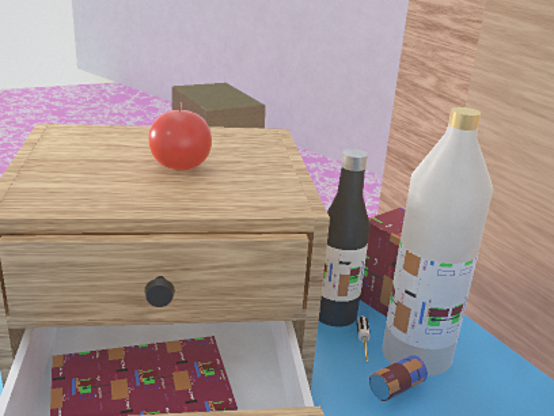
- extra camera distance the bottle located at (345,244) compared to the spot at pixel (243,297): 16 cm.
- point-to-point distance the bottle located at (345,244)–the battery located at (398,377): 17 cm.
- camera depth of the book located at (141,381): 66 cm.
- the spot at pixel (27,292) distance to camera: 58 cm.
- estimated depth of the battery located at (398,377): 69 cm.
